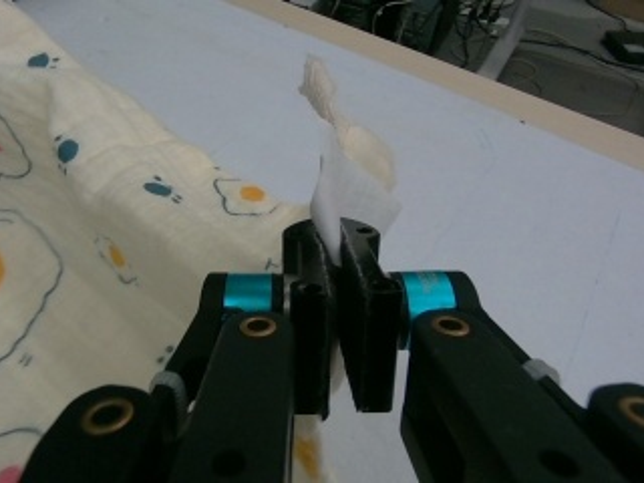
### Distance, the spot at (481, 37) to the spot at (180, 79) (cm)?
182.9 cm.

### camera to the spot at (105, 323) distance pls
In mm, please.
176 mm.

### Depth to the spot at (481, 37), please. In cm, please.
181.2 cm.

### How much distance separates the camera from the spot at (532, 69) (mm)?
1653 mm.

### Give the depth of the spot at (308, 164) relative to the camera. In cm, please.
25.3 cm.

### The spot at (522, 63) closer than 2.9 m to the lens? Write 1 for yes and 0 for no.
1

